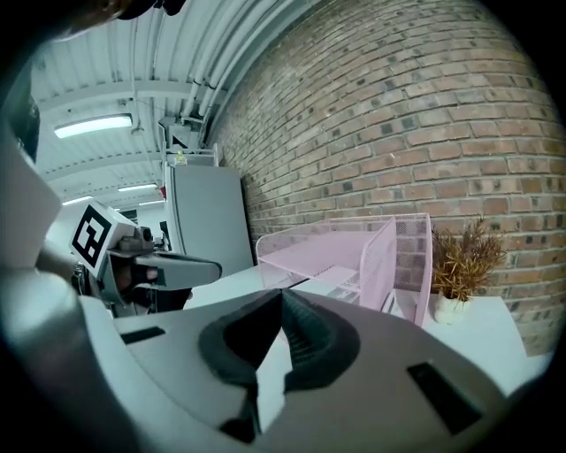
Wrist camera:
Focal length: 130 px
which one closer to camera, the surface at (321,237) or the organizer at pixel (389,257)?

organizer at pixel (389,257)

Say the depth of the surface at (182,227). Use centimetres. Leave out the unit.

73.9

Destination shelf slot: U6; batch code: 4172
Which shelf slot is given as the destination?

Slot U6

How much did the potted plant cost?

Can't tell from the photo.

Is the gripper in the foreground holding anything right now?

No, it doesn't appear to be holding anything.

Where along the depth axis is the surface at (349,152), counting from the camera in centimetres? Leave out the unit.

45.8

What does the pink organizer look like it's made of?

It seems to be made of metal mesh.

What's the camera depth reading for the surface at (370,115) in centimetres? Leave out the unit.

35.8

